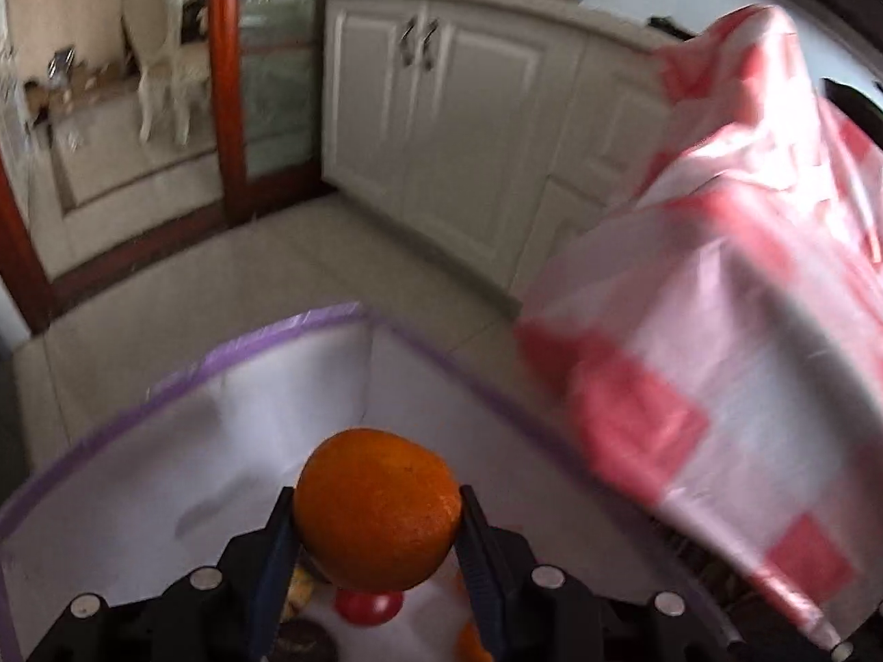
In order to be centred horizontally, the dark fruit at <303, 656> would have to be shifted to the right.
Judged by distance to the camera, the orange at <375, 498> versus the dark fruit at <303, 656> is closer.
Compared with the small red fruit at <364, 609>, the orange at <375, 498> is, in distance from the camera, closer.
